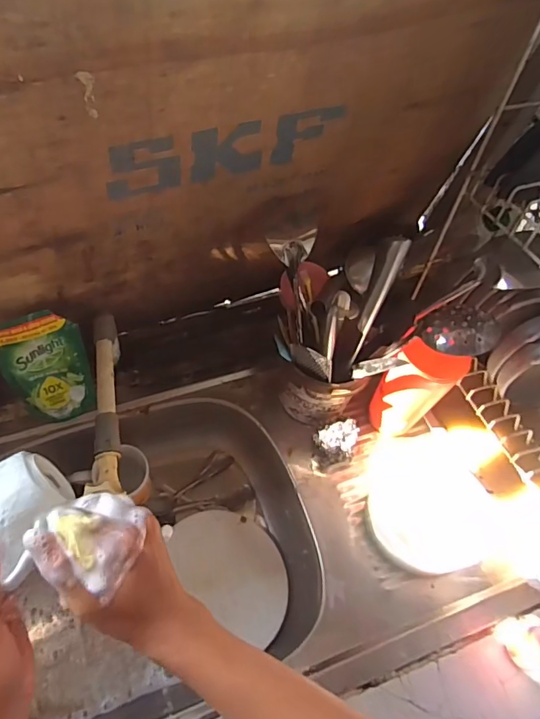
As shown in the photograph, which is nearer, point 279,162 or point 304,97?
point 304,97

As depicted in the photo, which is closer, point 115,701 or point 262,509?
point 115,701

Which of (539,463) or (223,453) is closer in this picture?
(539,463)

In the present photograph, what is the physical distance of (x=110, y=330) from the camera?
2.111 ft

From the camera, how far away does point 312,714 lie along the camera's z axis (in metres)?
0.334

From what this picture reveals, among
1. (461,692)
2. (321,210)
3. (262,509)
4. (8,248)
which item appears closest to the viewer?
(8,248)

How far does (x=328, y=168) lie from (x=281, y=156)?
3.40 inches

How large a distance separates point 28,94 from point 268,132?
263mm

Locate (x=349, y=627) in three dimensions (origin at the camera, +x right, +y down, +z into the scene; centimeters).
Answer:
(8.8, 31.6, 59.7)

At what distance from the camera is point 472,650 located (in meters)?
0.602

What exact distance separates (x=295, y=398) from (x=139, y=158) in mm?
398

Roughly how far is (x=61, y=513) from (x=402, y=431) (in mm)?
567

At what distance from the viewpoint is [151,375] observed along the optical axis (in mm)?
736

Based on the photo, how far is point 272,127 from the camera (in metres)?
0.528

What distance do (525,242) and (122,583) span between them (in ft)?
1.760

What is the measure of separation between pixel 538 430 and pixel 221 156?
2.058 feet

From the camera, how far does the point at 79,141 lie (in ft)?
1.424

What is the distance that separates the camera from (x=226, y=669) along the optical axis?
13.18 inches

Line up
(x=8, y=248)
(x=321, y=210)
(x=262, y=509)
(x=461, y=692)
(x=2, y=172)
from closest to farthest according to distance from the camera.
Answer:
(x=2, y=172), (x=8, y=248), (x=461, y=692), (x=321, y=210), (x=262, y=509)

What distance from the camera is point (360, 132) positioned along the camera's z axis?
0.595m

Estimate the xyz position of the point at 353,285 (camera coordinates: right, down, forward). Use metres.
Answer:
(0.112, -0.108, 0.668)

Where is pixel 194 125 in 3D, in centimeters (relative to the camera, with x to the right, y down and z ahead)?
(-8.3, -25.3, 47.8)

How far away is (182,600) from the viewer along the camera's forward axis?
0.342 metres
